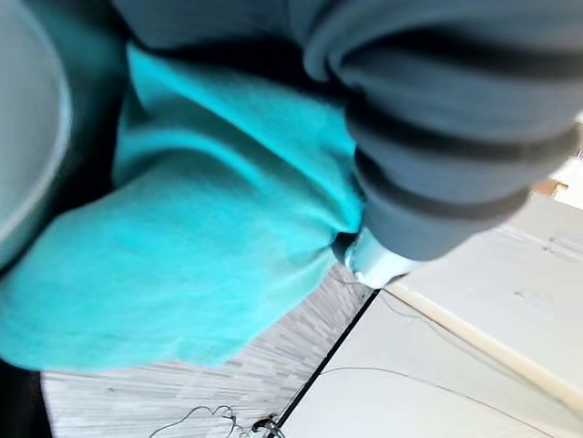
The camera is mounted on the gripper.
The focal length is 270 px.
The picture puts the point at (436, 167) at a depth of 7 centimetres.
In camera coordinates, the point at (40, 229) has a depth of 10 centimetres.
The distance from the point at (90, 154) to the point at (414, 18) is 12 centimetres.
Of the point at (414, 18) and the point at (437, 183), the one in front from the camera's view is the point at (414, 18).
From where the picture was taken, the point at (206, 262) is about 10 centimetres away.
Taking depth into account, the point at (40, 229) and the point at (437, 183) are 14 centimetres apart.
